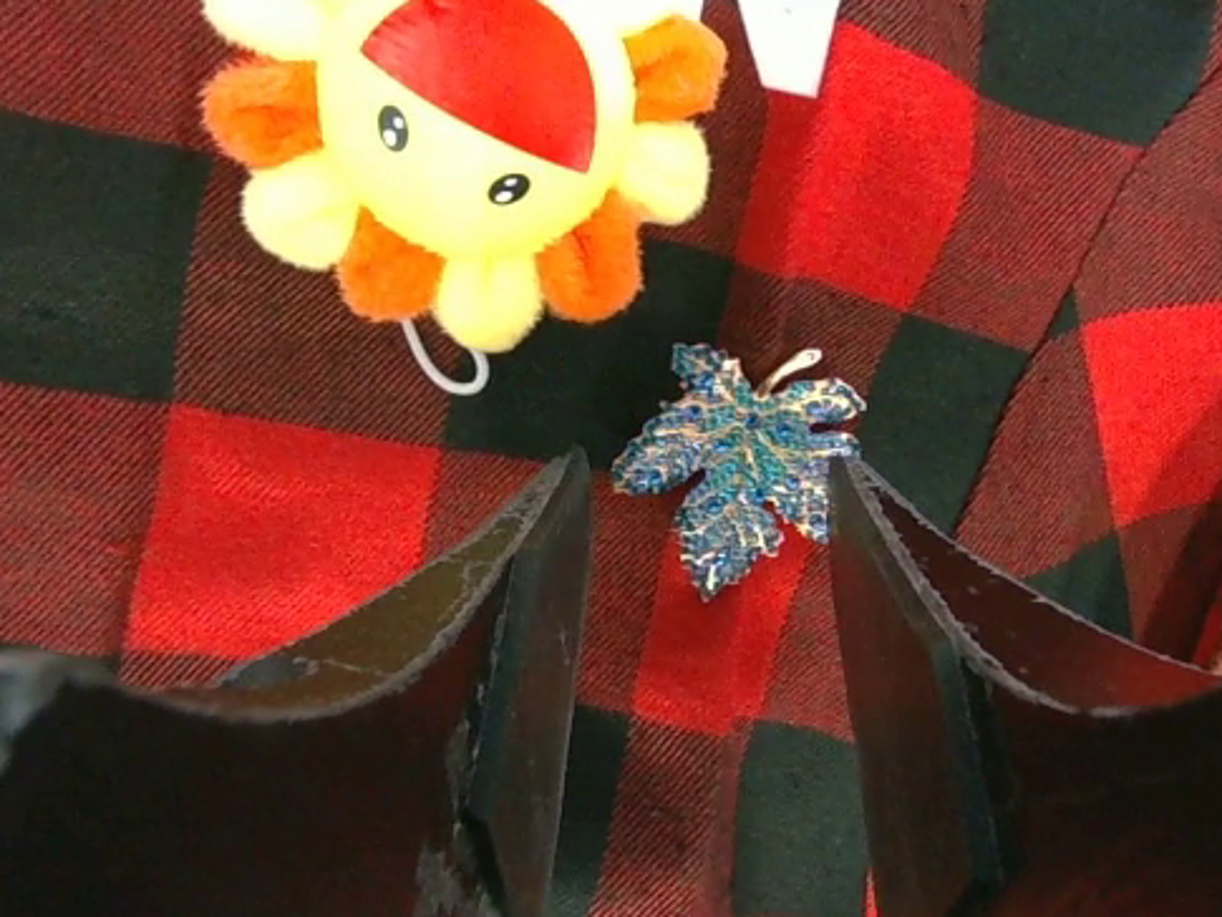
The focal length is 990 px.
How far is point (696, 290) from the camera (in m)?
0.152
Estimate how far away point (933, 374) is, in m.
0.164
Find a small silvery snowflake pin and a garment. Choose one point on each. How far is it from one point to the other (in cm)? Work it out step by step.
Small silvery snowflake pin: pixel (734, 432), depth ≈ 15.3 cm
Garment: pixel (1137, 185), depth ≈ 16.3 cm
Gap across the image ≈ 7.8 cm
Depth gap = 16.3 - 15.3 = 1.0 cm
Straight-line distance = √(gap across the image² + depth gap²) = √(7.8² + 1.0²) = 7.9 cm
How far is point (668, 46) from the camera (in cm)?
13.4
